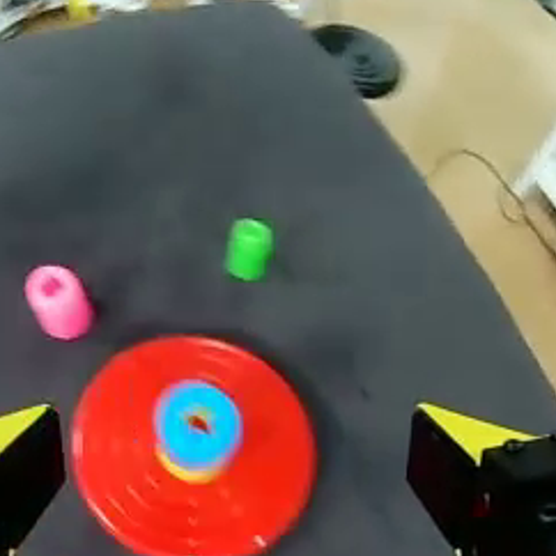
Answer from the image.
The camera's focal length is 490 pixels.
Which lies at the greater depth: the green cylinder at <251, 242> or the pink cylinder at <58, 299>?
the green cylinder
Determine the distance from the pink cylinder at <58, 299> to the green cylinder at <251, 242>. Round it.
0.15 metres
